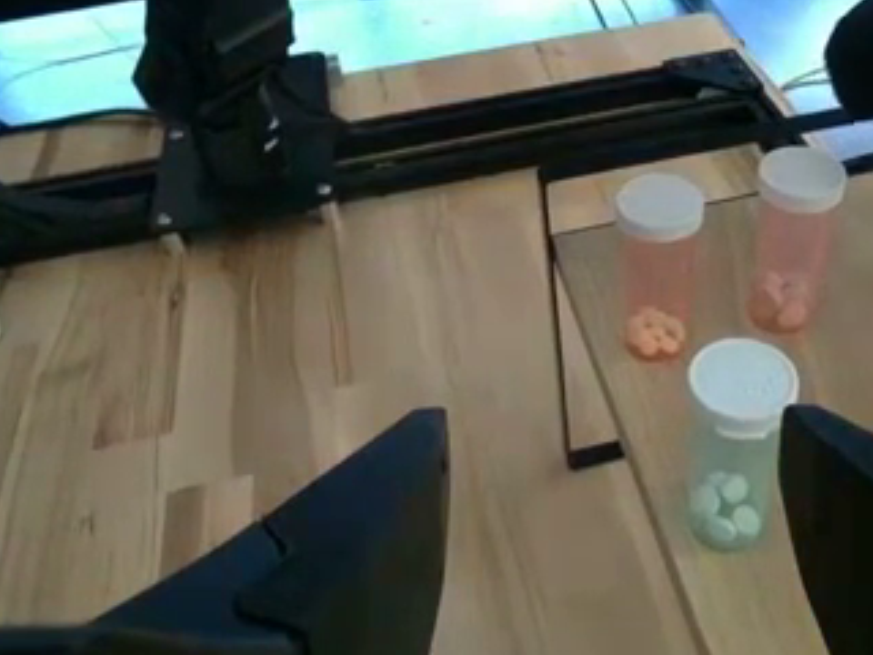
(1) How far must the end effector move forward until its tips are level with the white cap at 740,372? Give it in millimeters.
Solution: roughly 99 millimeters
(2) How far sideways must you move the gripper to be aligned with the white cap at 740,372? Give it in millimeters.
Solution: right: 38 millimeters
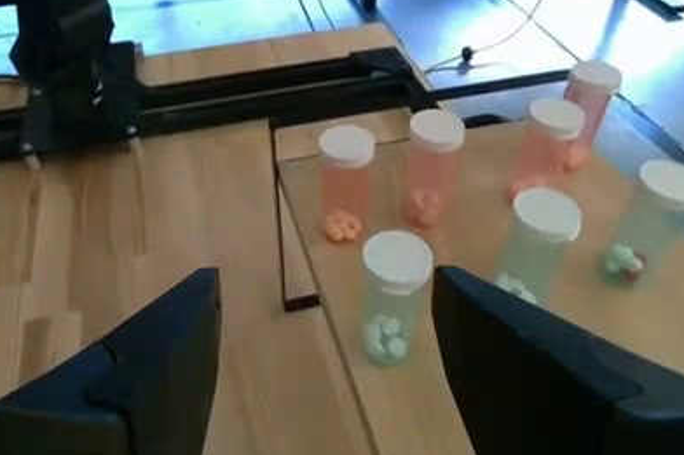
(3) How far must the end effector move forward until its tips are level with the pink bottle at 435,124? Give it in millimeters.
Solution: roughly 175 millimeters
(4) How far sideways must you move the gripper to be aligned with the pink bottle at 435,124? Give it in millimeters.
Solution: right: 65 millimeters
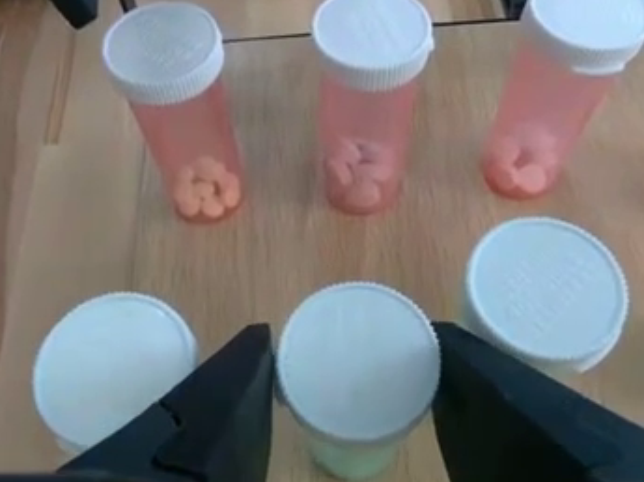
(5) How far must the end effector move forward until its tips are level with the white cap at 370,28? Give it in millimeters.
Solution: roughly 43 millimeters
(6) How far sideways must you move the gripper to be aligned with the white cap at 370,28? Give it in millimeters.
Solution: right: 5 millimeters
